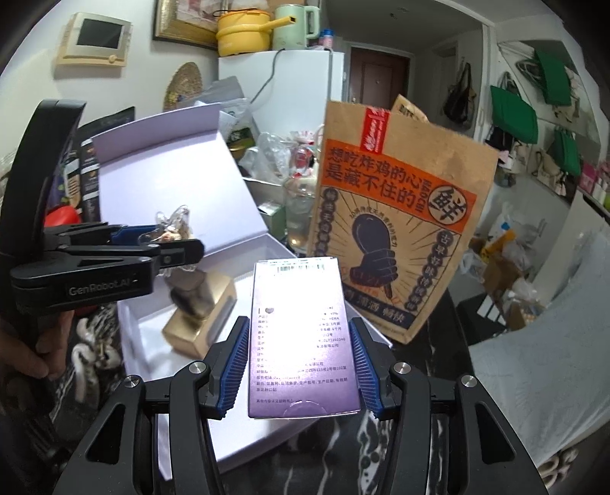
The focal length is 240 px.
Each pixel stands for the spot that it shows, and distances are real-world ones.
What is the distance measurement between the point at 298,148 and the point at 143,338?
0.581m

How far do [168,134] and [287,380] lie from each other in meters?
0.393

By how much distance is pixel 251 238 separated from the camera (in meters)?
0.312

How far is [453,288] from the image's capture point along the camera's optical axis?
1.337 metres

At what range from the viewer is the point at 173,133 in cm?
30.5

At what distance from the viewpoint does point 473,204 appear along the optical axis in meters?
0.143

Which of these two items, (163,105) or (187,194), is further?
(163,105)

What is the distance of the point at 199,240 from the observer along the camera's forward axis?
16.2 centimetres

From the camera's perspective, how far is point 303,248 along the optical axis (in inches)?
14.71

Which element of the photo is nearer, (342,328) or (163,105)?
(342,328)

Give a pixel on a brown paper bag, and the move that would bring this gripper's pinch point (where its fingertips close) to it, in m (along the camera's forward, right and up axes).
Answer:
(404, 229), offset (0.063, 0.091, 0.064)

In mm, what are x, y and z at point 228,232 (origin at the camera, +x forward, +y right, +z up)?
(300, -96, 37)

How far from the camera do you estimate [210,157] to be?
0.328m

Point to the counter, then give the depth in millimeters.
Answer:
(431, 357), 235 millimeters

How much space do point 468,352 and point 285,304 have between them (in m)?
0.275

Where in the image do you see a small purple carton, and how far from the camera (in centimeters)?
(300, 335), 10.8 centimeters

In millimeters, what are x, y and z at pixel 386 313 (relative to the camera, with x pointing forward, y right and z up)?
(245, 95, -60)

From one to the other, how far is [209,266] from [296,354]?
224mm

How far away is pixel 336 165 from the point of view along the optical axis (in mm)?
198

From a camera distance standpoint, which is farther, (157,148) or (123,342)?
(157,148)
